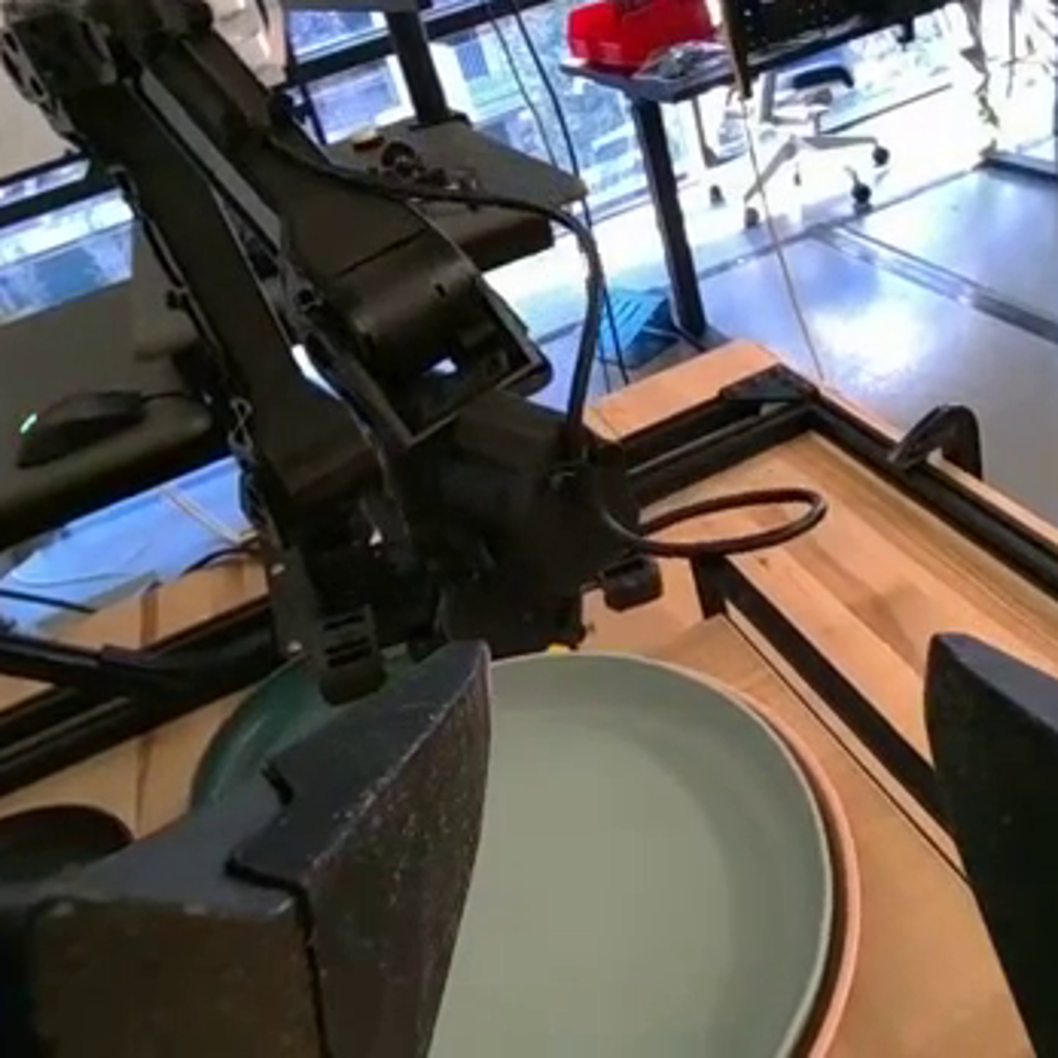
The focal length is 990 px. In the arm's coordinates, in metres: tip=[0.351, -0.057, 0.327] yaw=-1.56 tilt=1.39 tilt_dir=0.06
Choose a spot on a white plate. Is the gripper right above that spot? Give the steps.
White plate: pixel (647, 919)
Going straight down, the gripper lands: below the image
Error right in the image ≈ -0.049 m
Error up in the image ≈ 0.106 m
Image right, in the arm's axes = (cos(yaw), sin(yaw)) = (cos(-1.56), sin(-1.56)) = (0.011, -1.000)
Image up, in the arm's axes = (-sin(yaw), cos(yaw)) = (1.000, 0.011)
Move = error right × image right + error up × image up = -0.049 × (0.011, -1.000) + 0.106 × (1.000, 0.011) = (0.105, 0.050) m
New position = tip + move = (0.351, -0.057) + (0.105, 0.050) = (0.456, -0.007) m
Length of the move = √(0.105² + 0.050²) = 0.116 m
Lined up (within 0.02 m)? 0.116 ≥ 0.02, so no
